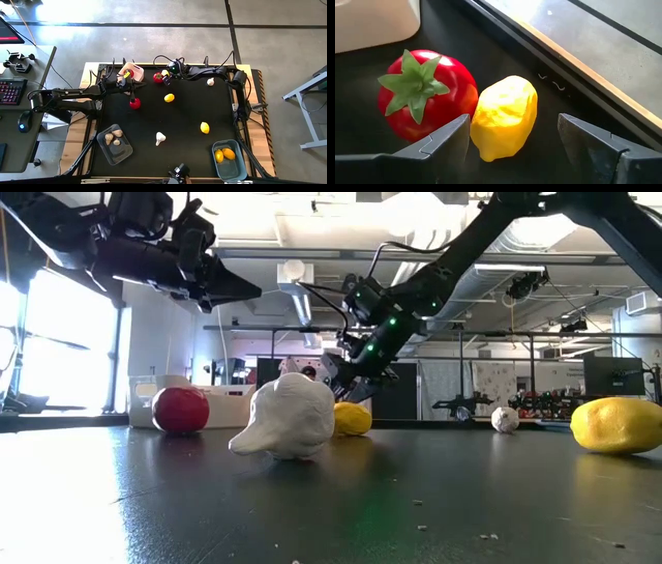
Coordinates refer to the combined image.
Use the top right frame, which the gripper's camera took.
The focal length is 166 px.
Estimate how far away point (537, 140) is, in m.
0.15
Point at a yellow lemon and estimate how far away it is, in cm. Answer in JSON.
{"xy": [503, 115], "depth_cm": 11.5}
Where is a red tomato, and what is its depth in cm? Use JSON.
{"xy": [429, 100], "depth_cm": 10.5}
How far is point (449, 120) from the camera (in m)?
0.11
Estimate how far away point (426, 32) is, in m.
0.21
